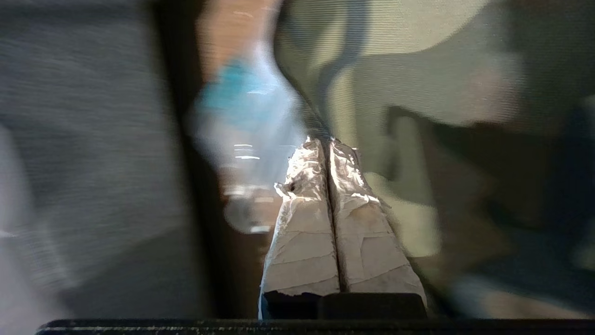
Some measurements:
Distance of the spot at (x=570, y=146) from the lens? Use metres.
0.153 meters.
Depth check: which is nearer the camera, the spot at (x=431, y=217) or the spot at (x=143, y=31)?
The spot at (x=431, y=217).
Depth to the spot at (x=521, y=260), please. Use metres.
0.183 meters.
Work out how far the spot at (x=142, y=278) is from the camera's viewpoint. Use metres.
0.487 meters.
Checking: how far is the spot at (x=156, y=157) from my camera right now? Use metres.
0.461 meters.
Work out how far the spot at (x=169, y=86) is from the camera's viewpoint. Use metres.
0.457 meters.
